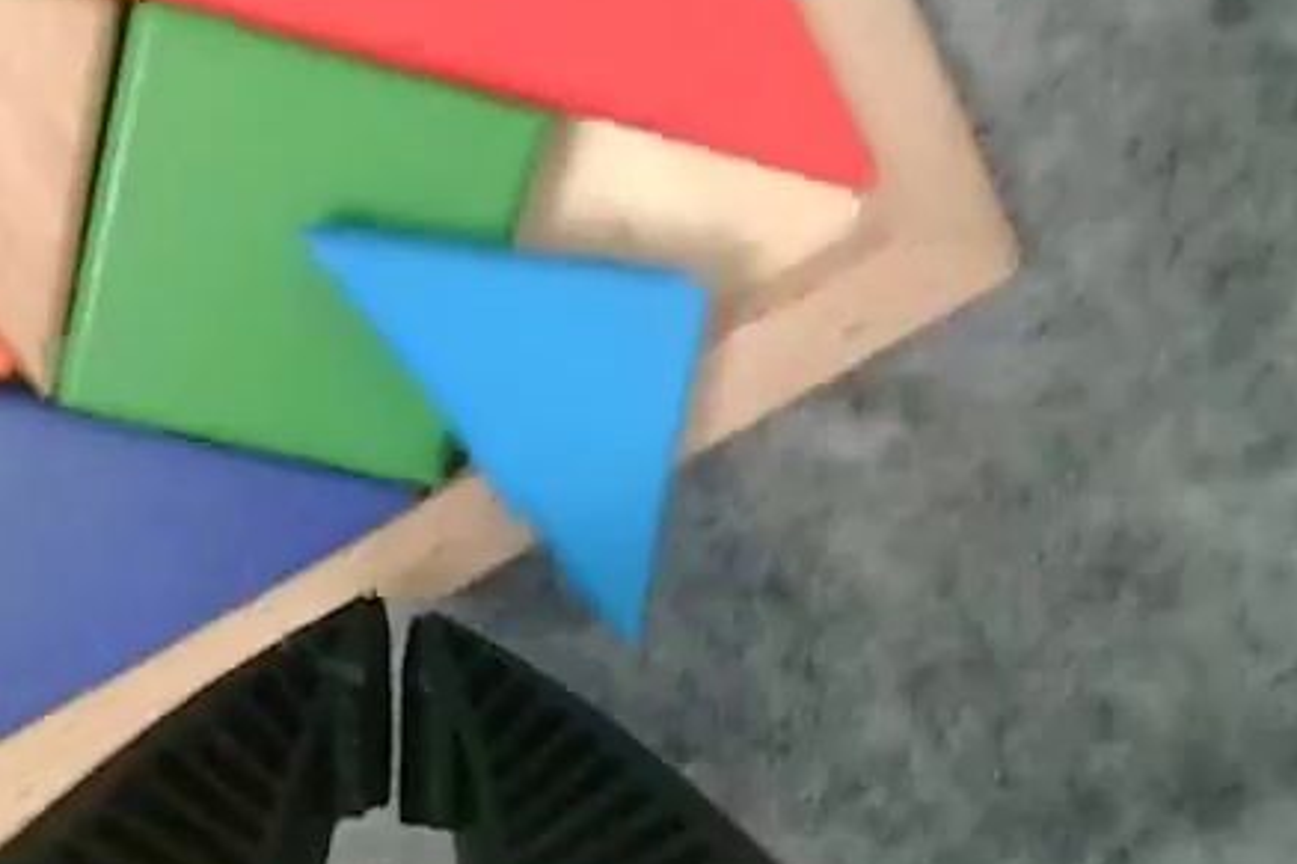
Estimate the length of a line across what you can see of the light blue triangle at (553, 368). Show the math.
Actual size ≈ 2.4 cm
Edge pixels: (463, 443), (674, 270)
Size in the image = √((674 − 463)² + (443 − 270)²) = 273 px
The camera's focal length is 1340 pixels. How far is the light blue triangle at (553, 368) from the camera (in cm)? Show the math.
Depth = focal length × actual size / size in the image = 1340 × 2.4 / 273 = 11.8 cm
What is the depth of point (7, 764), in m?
0.135
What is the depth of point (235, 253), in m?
0.120
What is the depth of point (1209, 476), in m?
0.146
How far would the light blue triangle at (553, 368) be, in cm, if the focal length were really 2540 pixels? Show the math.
Depth = focal length × actual size / size in the image = 2540 × 2.4 / 273 = 22.3 cm
